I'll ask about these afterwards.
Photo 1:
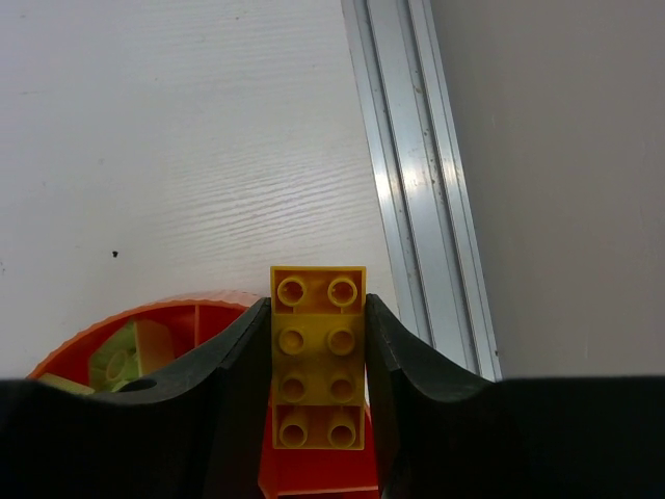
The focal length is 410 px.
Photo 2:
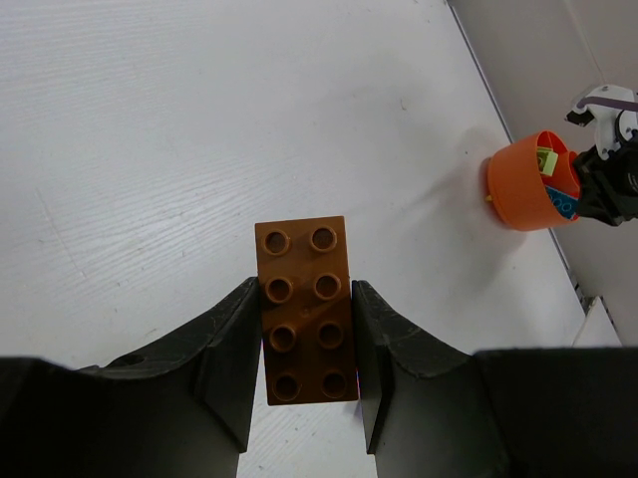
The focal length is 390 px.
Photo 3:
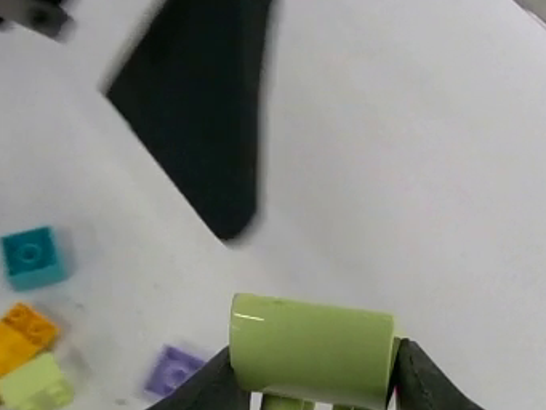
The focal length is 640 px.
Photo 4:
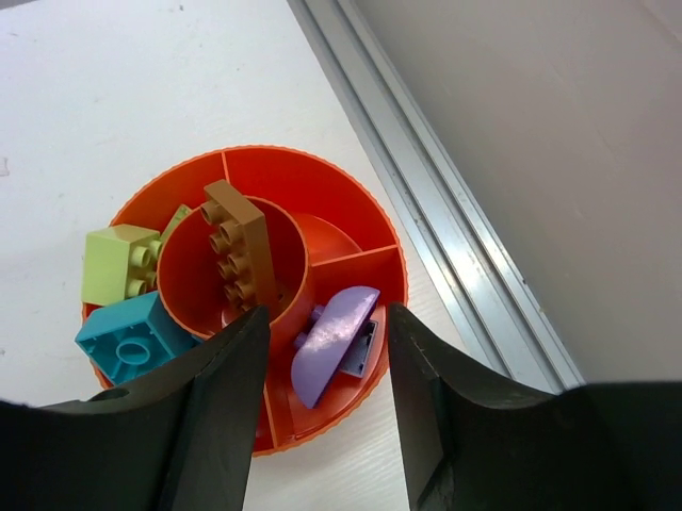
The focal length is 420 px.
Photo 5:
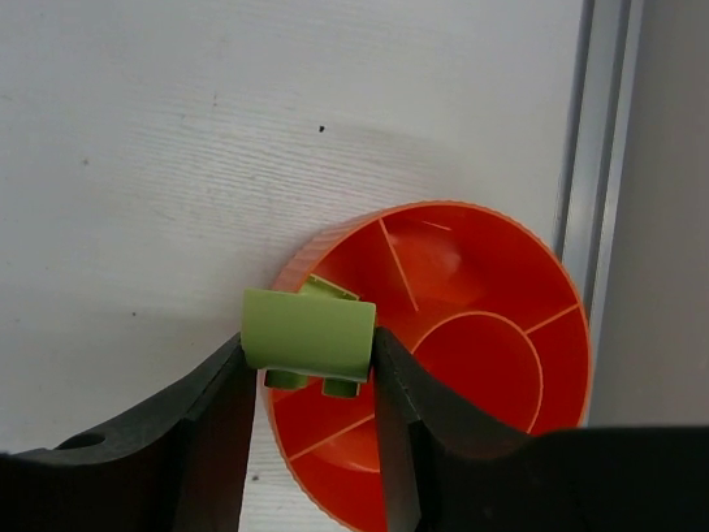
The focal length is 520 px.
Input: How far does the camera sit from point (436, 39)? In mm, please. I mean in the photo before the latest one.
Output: about 335 mm
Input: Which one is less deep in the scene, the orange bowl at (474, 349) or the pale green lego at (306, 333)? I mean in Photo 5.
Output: the pale green lego
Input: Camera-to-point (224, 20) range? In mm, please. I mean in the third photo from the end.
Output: about 195 mm
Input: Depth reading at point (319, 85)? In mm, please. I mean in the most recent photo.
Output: about 294 mm
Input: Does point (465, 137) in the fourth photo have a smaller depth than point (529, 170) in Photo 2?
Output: yes
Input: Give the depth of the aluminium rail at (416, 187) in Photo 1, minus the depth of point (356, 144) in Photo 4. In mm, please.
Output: -59 mm
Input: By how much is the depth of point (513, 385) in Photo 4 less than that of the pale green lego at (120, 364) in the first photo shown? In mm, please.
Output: 79 mm
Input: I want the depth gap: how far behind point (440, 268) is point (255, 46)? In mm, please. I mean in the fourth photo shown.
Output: about 59 mm
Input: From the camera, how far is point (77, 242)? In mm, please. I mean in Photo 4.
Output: about 303 mm
